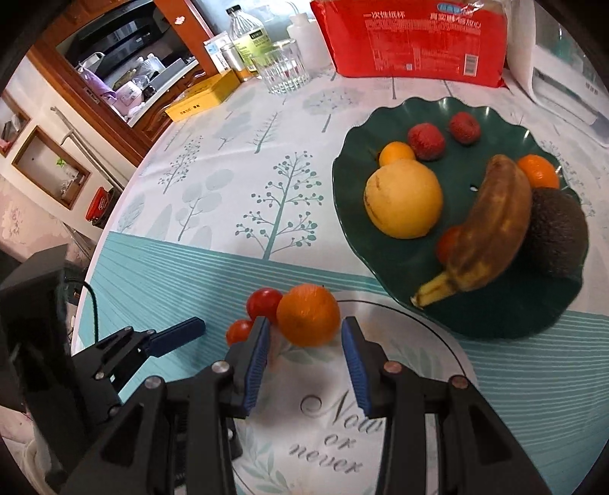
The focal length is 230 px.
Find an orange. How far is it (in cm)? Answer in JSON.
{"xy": [307, 312], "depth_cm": 13.3}
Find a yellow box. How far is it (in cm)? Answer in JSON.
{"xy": [206, 95], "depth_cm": 36.4}
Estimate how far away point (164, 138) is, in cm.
42.8
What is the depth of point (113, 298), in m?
0.26
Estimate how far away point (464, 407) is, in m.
0.05
